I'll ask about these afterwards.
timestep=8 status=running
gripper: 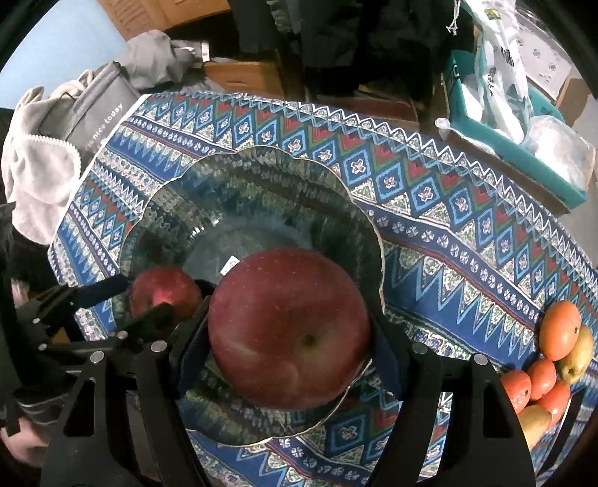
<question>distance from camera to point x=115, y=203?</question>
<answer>28.4cm</answer>
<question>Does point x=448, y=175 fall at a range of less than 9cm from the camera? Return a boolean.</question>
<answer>false</answer>
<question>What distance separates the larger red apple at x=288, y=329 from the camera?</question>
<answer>7.5cm</answer>
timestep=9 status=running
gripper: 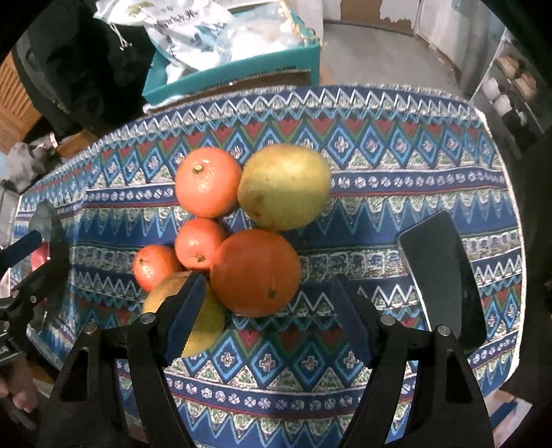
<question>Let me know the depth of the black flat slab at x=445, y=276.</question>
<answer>14.3cm</answer>
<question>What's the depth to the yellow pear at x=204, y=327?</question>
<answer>12.7cm</answer>
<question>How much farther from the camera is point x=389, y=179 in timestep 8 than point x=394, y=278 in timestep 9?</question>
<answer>3.4cm</answer>
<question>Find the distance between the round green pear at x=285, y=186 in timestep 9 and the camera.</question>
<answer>14.0cm</answer>
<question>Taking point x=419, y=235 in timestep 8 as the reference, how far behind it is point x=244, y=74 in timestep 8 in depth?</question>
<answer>43.6cm</answer>
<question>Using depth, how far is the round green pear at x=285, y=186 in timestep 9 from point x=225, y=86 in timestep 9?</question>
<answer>31.1cm</answer>
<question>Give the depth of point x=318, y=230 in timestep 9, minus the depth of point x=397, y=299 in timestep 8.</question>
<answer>3.2cm</answer>
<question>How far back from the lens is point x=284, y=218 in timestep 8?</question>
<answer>19.9cm</answer>
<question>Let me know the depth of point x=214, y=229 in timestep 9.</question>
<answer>16.5cm</answer>
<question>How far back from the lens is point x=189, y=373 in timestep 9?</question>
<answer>15.9cm</answer>
